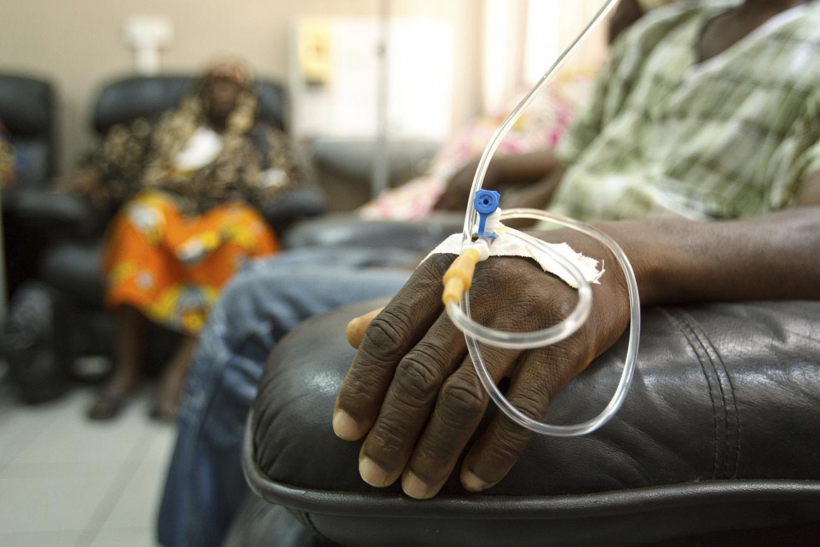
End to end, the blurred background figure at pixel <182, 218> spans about 1.2 m.
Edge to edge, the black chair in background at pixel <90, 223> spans 1.0 m.
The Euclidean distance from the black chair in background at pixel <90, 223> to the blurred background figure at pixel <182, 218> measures 0.3 m.
